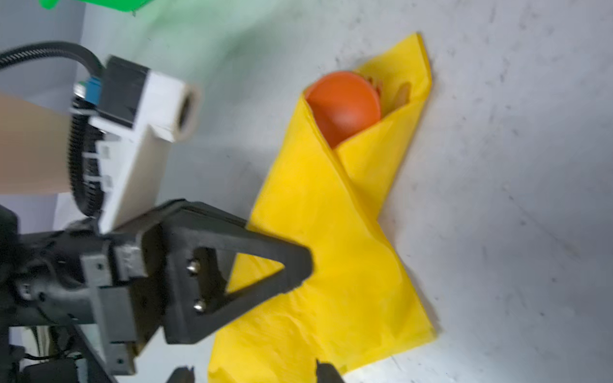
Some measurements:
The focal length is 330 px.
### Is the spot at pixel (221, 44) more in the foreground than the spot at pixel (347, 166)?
No.

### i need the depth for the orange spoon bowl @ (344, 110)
168 mm.

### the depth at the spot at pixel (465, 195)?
154 mm.

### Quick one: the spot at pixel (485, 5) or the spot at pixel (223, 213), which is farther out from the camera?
The spot at pixel (223, 213).

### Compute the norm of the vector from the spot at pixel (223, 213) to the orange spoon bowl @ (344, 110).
89 mm.

